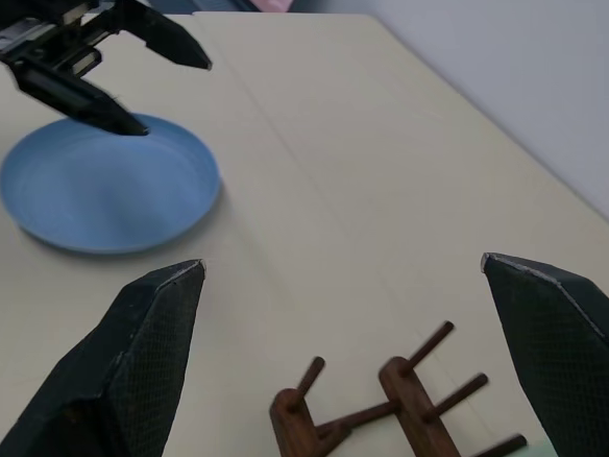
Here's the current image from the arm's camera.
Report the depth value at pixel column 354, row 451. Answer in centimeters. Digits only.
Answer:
29.0
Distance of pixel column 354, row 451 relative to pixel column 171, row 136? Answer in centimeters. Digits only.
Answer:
34.4
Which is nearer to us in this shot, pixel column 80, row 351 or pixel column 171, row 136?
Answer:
pixel column 80, row 351
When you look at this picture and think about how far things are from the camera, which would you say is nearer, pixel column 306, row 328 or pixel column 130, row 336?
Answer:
pixel column 130, row 336
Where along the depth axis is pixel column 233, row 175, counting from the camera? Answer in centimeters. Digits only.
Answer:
43.2
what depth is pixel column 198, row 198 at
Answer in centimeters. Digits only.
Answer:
39.3
